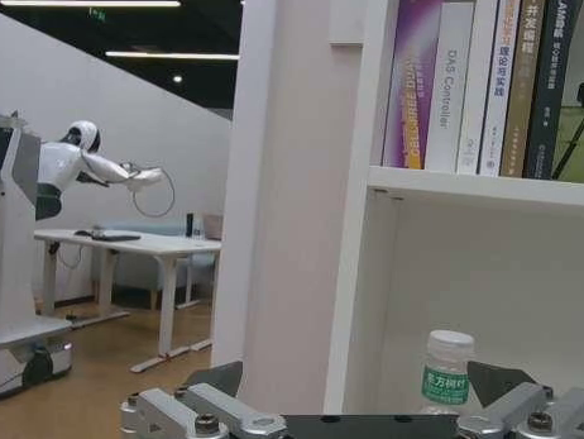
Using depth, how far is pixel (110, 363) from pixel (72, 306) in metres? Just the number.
1.35

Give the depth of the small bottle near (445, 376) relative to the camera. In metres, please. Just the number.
0.41

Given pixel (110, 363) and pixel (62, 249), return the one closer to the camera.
pixel (110, 363)

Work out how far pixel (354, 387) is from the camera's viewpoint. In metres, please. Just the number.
0.50

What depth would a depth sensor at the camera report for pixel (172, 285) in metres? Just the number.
3.00

